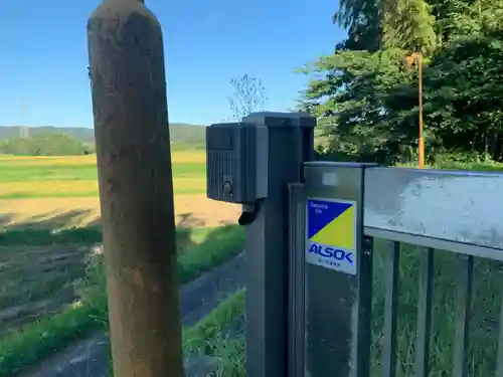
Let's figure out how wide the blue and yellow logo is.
Roughly 10 cm

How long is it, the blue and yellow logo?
Roughly 15 cm

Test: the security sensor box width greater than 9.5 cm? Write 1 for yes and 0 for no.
1

